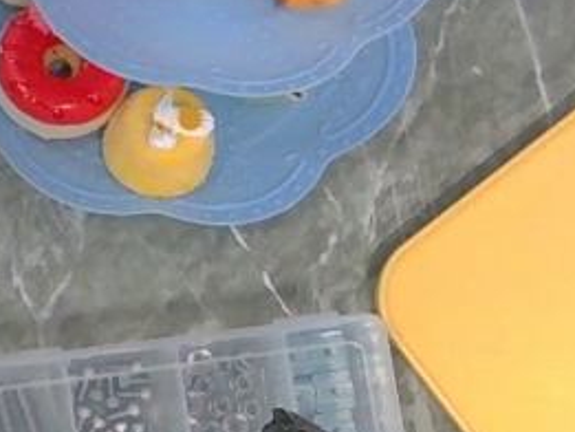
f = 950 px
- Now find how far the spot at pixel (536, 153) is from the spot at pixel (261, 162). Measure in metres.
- 0.151 m
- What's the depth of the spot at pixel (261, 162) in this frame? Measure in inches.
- 19.8 in
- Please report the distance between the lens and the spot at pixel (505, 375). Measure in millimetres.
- 527 mm
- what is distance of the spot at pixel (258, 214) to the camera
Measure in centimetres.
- 48.5 cm
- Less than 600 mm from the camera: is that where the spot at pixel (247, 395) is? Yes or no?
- Yes
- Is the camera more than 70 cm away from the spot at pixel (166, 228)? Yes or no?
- No
